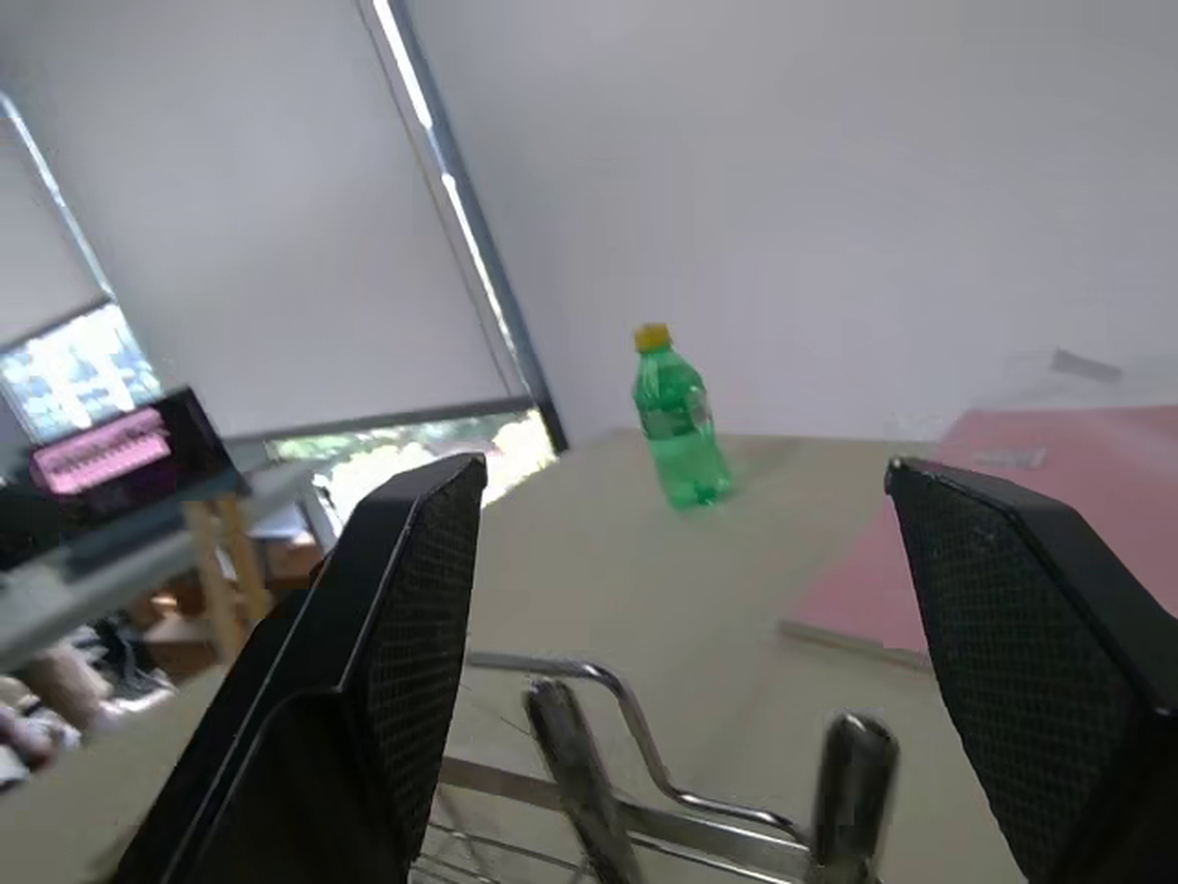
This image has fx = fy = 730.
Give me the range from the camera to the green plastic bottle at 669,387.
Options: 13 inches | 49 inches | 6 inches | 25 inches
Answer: 25 inches
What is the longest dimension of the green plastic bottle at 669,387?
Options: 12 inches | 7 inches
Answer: 7 inches
